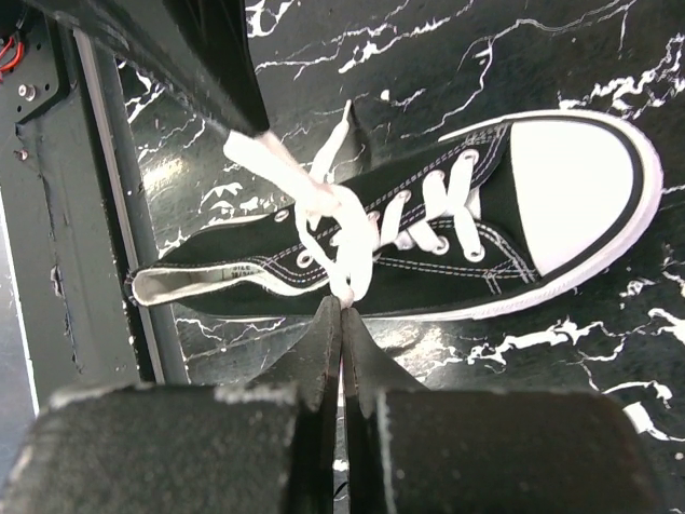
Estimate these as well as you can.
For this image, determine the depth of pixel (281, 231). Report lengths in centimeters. 21.7 centimeters
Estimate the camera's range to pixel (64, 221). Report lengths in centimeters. 35.4 centimeters
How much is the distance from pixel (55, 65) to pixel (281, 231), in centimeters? 29.4 centimeters
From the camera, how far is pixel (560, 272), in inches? 7.1 inches
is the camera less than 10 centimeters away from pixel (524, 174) no
